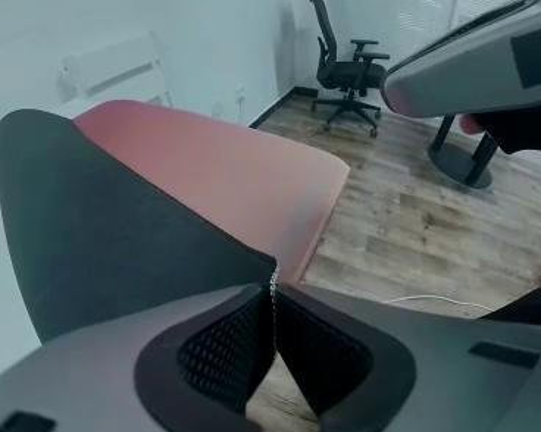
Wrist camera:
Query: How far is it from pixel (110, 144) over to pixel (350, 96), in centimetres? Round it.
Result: 185 centimetres.
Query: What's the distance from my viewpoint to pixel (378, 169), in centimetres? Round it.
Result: 131 centimetres.
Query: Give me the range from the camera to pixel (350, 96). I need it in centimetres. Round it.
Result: 160 centimetres.
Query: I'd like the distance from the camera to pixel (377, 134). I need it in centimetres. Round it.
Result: 158 centimetres.
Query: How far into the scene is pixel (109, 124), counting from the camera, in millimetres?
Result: 265 millimetres.
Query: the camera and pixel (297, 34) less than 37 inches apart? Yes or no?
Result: No.
